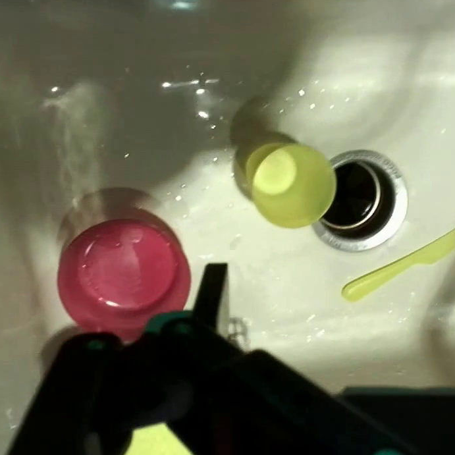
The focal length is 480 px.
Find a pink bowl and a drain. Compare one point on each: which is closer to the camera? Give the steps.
Pink bowl: at (125, 273), depth ≈ 46.4 cm
Drain: at (362, 219), depth ≈ 53.1 cm
Depths: 46.4 < 53.1
Closer to the camera: pink bowl
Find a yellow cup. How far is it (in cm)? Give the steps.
Position in the image: (292, 180)
Edge pixels: (249, 185), (335, 185)
Size in pixels = 335 - 249 = 86 px
Physical size ≈ 7.5 cm
Depth = focal length × physical size / size in pixels = 480 × 7.5 / 86 = 41.9 cm
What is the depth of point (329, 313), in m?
0.548
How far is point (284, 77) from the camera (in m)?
0.471
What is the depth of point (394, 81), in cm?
49.0
